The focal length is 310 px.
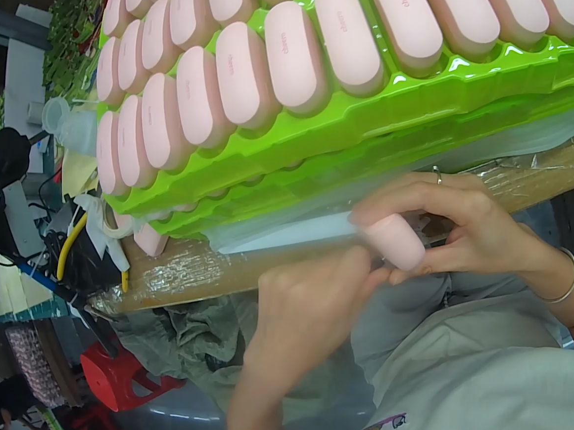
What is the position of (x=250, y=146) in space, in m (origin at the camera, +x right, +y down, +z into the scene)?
(-0.020, -0.036, 0.159)

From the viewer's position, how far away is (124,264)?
0.359 meters

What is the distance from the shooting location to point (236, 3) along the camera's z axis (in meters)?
0.146

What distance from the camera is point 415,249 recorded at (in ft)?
0.546

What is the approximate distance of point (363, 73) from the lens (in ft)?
0.400

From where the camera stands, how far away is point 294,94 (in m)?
0.134

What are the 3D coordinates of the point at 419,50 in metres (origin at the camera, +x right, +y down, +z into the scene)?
(0.056, -0.073, 0.111)

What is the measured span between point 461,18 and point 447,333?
363 mm

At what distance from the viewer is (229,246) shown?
11.14 inches

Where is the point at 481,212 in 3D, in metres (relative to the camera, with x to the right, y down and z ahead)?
(0.112, 0.000, 0.152)

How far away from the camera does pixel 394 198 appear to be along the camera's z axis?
0.530 feet

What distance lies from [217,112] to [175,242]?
0.707ft

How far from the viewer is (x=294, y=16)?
0.430 feet

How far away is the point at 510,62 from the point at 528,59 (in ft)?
0.038

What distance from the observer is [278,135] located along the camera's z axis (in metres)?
0.152
